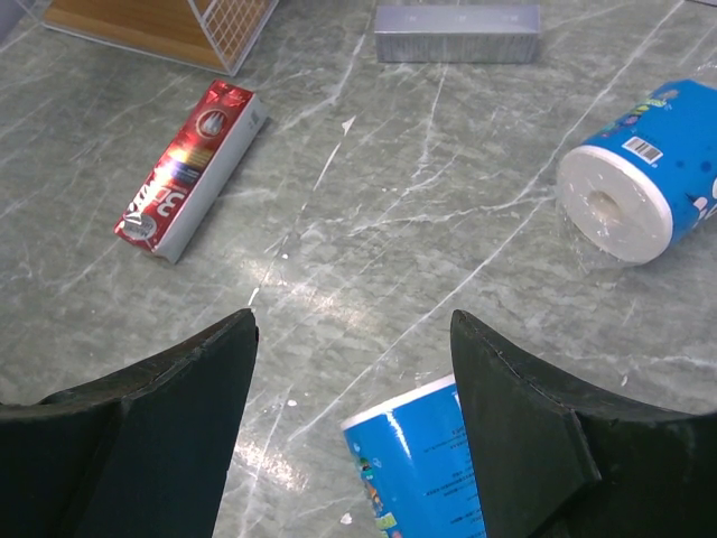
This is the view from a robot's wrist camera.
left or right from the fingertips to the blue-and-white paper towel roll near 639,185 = right
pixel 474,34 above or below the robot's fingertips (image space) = above
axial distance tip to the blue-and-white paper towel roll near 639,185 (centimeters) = 16.6
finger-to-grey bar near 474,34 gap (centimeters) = 41.4
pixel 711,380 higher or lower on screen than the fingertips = lower
